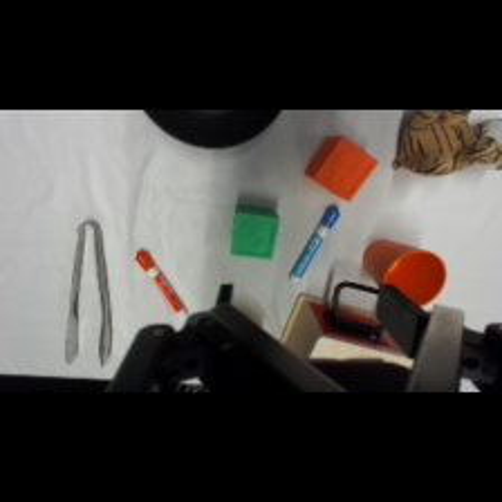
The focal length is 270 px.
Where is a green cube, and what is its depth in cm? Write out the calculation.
Location: (256, 229)
Opposite edges: (234, 229), (276, 235)
Size in pixels = sqrt((276 - 234)^2 + (235 - 229)^2) = 42 px
Physical size ≈ 5.4 cm
Distance = focal length * physical size / size in pixels = 270 * 5.4 / 42 = 34.7 cm
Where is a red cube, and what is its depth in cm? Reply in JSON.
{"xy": [341, 166], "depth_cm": 31.7}
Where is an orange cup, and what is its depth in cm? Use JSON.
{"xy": [406, 272], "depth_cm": 39.1}
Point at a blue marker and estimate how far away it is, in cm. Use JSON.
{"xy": [314, 240], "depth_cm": 38.6}
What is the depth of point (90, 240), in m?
0.381
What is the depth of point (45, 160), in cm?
34.7
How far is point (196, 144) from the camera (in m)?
0.290
